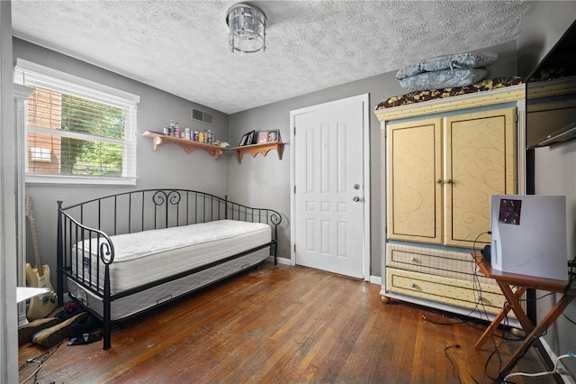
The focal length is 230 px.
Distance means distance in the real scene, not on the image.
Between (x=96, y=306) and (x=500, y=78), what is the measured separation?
353 cm

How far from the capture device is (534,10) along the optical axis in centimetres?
170

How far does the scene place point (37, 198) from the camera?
6.82 ft

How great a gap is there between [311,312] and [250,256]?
3.76 feet

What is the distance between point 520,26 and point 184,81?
330 centimetres

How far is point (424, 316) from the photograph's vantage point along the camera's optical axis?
1979mm

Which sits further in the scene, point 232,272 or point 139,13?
point 232,272

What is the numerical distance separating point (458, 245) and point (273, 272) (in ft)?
6.83

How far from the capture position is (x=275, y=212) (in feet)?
11.7

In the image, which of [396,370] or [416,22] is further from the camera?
[416,22]

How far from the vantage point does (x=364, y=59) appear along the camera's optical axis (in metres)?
2.36

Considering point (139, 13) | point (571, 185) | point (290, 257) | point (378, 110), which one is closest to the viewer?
point (571, 185)

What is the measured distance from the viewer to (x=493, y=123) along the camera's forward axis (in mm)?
1758

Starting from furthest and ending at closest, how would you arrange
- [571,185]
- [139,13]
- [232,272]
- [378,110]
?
[232,272] > [378,110] > [139,13] > [571,185]

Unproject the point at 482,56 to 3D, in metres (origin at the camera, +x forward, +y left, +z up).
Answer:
(1.80, -1.51, 1.05)

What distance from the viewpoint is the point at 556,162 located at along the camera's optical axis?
1.39 metres

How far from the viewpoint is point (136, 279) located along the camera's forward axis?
1.79 m

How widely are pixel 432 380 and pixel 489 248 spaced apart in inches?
34.4

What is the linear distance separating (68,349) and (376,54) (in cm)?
344

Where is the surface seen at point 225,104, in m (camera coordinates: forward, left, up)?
(3.57, 0.97, 1.36)

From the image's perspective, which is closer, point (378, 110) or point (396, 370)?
point (396, 370)

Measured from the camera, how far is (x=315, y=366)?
1.43 meters

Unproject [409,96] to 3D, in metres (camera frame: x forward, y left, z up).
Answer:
(2.09, -1.09, 0.86)
